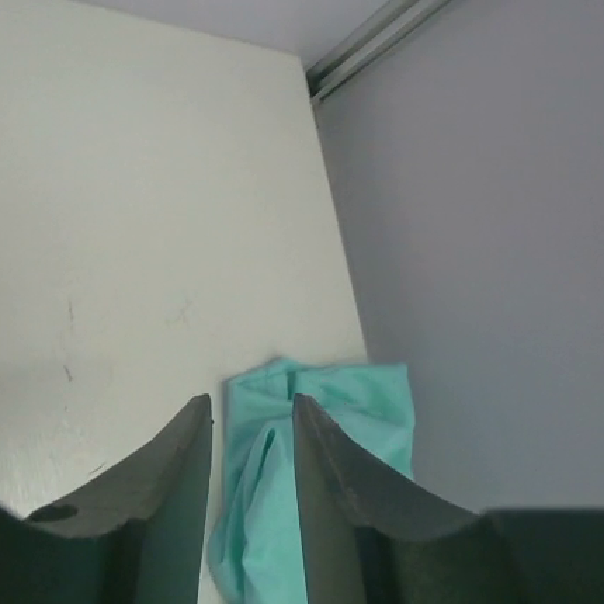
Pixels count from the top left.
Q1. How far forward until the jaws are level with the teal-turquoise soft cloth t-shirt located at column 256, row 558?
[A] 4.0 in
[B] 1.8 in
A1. B

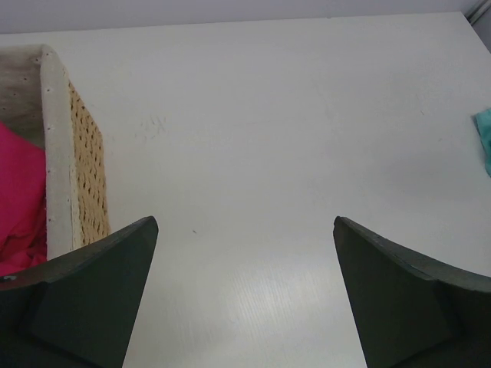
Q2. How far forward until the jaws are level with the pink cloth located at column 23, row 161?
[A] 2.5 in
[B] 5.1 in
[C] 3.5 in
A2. B

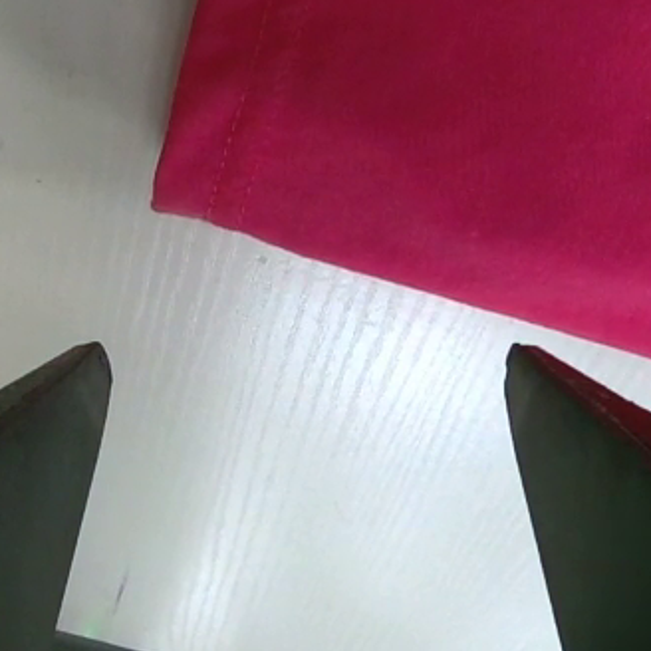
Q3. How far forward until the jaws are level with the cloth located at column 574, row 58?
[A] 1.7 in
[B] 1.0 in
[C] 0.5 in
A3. A

